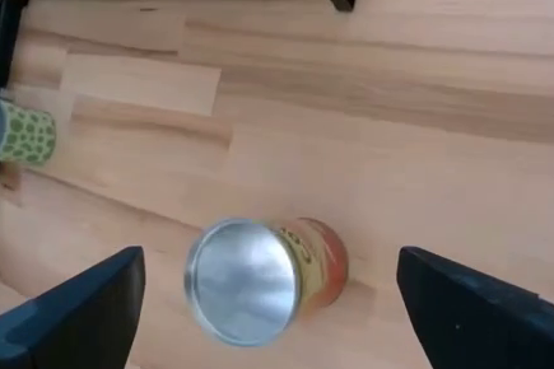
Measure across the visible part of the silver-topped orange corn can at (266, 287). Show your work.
True size ~ 6.2 cm
Opposite edges: (265, 221), (267, 344)
Size in the image = sqrt((267 - 265)**2 + (344 - 221)**2) = 123 px
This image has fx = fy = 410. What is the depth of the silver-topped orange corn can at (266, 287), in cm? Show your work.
Distance from the camera = focal length * true size / size in the image = 410 * 6.2 / 123 = 20.7 cm
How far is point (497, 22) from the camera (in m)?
0.250
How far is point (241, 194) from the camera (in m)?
0.330
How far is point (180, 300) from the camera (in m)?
0.352
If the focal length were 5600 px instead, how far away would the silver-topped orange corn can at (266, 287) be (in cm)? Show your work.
Distance from the camera = focal length * true size / size in the image = 5600 * 6.2 / 123 = 282.3 cm
